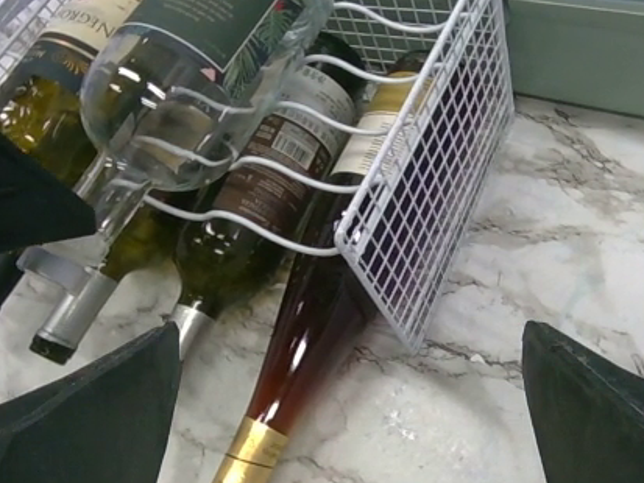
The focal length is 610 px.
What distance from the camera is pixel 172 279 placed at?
494 mm

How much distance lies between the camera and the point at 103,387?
0.111 metres

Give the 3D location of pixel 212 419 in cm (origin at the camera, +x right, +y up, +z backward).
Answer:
(-7.4, -12.1, -41.8)

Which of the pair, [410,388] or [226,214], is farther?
[410,388]

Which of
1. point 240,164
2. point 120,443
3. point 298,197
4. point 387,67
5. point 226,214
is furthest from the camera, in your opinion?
point 387,67

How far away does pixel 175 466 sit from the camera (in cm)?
41.0

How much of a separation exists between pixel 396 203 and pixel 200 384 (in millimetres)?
212

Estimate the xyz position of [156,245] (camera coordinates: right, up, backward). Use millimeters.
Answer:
(-122, -3, -465)

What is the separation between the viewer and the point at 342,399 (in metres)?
0.393

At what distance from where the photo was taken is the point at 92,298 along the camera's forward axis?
0.444m

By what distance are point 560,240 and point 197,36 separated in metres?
0.257

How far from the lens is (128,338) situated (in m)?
0.479

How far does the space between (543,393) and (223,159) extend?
0.863ft

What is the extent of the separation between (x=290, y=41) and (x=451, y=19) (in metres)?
0.096

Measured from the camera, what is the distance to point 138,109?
1.054ft

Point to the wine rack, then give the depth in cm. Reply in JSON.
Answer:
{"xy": [431, 176], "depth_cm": 34.6}

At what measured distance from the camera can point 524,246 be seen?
40.3 centimetres

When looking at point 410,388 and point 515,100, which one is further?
point 515,100
